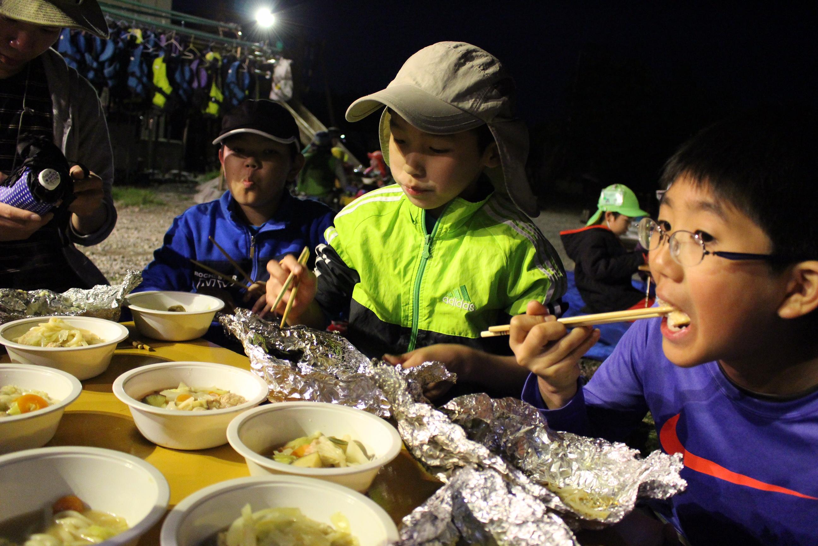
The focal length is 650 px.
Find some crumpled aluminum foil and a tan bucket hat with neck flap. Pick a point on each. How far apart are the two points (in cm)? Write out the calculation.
Crumpled aluminum foil: pixel (567, 457), depth ≈ 55.8 cm
Tan bucket hat with neck flap: pixel (457, 107), depth ≈ 80.0 cm
Gap across the image ≈ 36.7 cm
Depth gap = 80.0 - 55.8 = 24.2 cm
Total distance = √(gap across the image² + depth gap²) = √(36.7² + 24.2²) = 44.0 cm
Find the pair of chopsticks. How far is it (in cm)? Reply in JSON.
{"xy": [593, 320], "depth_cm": 58.0}
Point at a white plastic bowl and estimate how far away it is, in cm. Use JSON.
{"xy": [306, 423], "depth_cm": 56.2}
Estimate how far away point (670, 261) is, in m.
0.56
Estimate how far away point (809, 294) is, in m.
0.54
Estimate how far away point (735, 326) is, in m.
0.55
